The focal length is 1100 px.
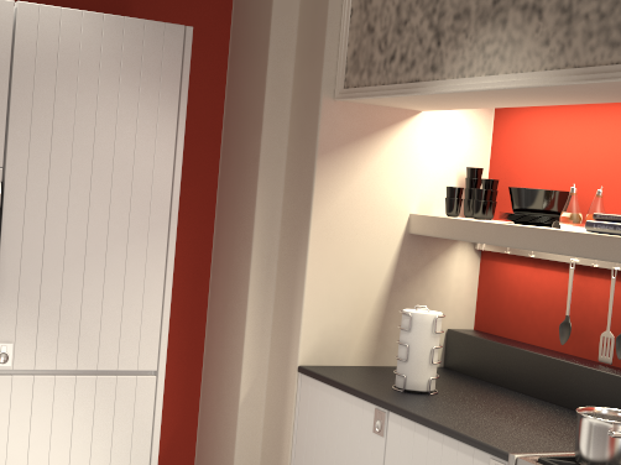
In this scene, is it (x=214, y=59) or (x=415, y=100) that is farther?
(x=214, y=59)

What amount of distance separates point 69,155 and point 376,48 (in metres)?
1.20

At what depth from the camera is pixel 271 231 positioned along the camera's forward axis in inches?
179

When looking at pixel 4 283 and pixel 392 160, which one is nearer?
pixel 4 283

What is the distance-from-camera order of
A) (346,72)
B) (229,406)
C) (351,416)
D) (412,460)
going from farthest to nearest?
(229,406)
(346,72)
(351,416)
(412,460)

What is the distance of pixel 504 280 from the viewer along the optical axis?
180 inches

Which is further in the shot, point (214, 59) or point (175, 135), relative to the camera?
point (214, 59)

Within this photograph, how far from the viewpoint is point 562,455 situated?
3.19 meters

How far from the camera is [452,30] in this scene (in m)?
3.67

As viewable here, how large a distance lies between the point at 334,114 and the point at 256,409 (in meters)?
1.28

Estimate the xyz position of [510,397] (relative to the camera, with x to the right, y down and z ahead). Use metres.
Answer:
(0.73, 0.61, 4.07)

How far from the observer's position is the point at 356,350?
4.47 meters

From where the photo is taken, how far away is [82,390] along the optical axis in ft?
12.9

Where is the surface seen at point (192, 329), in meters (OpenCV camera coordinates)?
(-0.53, 0.44, 4.89)

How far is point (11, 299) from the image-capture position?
378cm

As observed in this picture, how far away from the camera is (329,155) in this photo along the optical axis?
435cm

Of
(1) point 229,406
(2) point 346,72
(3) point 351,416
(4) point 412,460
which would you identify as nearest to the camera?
(4) point 412,460

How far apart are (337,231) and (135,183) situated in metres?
0.88

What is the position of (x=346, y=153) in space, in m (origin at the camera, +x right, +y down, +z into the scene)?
(0.14, -0.31, 4.38)

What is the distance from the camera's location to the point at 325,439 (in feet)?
13.5

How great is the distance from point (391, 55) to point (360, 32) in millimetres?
264

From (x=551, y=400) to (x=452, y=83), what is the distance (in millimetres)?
1248

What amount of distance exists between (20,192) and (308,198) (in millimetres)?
1160
